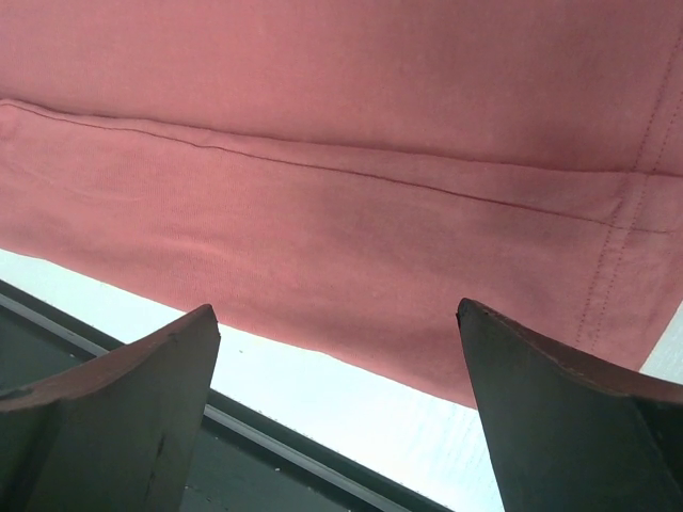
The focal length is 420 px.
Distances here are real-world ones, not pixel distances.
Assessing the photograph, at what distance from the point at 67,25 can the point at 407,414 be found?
288 mm

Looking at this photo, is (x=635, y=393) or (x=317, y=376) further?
(x=317, y=376)

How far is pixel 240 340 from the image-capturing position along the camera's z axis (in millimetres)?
254

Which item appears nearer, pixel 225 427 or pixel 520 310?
pixel 520 310

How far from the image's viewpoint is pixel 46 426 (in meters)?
0.062

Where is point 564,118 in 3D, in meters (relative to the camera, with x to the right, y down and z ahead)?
(0.080, -0.051, 0.150)

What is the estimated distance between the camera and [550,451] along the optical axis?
0.281 feet

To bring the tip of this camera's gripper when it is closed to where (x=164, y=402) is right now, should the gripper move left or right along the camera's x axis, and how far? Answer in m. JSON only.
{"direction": "left", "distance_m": 0.043}

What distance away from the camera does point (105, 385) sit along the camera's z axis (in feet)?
0.258

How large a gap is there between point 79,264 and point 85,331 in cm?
5.9

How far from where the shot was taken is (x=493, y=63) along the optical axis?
154mm

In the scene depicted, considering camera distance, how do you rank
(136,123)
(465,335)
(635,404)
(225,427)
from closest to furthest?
(635,404) → (465,335) → (136,123) → (225,427)

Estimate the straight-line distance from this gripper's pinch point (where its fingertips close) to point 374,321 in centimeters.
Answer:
6.4

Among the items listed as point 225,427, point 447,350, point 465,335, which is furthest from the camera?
point 225,427

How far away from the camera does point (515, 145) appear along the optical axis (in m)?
0.159

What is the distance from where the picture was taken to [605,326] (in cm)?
16.7

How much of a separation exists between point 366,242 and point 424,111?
6.3 centimetres

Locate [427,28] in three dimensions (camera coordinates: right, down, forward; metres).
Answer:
(0.033, -0.090, 0.160)

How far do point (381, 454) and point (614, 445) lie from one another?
0.630 feet

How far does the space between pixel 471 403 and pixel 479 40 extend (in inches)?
6.32

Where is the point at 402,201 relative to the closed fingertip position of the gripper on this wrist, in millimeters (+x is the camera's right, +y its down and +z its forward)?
(28, -44, 34)

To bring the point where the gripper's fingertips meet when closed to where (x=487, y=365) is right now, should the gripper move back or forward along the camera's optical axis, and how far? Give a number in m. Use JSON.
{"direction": "back", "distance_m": 0.028}

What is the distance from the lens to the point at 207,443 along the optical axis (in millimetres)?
294

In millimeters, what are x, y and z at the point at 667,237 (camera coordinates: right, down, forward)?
(117, -8, 149)

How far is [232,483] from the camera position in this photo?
29.6 centimetres

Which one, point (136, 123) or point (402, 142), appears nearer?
point (402, 142)

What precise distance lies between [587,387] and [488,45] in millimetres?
130
